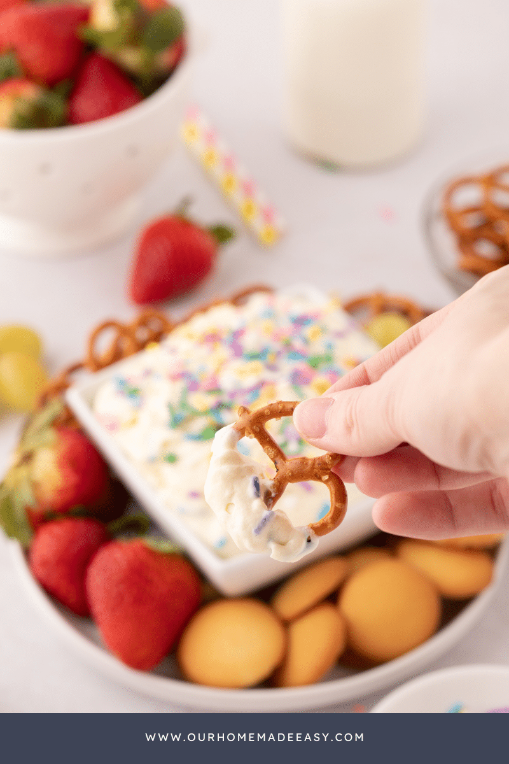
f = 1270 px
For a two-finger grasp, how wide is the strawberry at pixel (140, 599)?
40 mm
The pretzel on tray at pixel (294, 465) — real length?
44 mm
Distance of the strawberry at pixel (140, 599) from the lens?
461 mm
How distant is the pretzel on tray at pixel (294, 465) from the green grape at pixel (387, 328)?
194 mm
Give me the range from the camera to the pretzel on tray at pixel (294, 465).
367 mm
